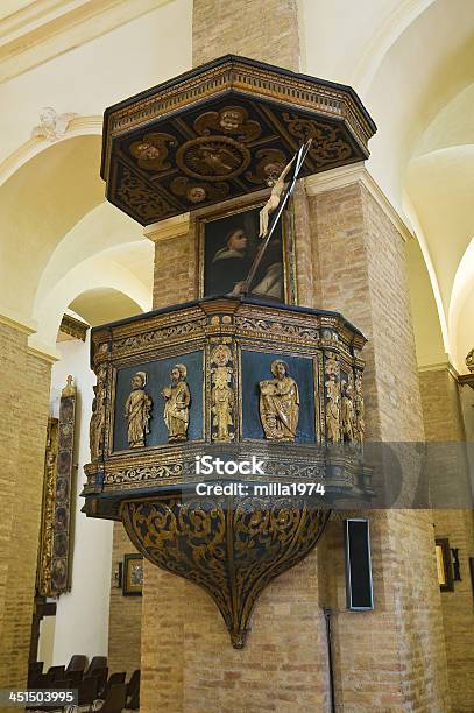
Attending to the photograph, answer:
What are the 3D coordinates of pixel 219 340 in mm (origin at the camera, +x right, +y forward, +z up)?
(-103, 4434, 93)

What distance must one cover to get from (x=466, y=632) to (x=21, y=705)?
5110mm

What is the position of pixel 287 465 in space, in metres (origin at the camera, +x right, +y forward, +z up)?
(0.29, 4.30, -0.62)

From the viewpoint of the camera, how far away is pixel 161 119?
5.09m

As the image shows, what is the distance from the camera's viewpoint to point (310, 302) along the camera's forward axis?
18.5 feet

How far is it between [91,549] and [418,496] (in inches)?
331

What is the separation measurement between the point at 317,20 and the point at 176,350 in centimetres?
368

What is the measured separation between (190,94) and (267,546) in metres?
2.98

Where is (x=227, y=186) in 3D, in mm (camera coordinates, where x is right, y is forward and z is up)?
(-75, 6047, 1362)

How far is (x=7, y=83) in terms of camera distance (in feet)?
27.9

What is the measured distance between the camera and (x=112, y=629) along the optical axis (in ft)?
40.4

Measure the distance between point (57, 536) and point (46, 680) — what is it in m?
4.07

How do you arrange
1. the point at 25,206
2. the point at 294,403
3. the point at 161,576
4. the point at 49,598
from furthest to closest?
the point at 49,598 → the point at 25,206 → the point at 161,576 → the point at 294,403

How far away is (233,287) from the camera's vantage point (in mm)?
6004

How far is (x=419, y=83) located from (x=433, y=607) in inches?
174

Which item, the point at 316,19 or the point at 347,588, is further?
the point at 316,19

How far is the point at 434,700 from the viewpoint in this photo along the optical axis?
514cm

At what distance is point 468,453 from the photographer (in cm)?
1034

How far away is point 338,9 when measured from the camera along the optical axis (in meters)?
6.55

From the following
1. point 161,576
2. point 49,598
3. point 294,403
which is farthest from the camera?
point 49,598

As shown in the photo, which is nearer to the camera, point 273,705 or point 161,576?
point 273,705

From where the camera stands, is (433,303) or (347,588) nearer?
(347,588)

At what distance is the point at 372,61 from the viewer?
6.16 m
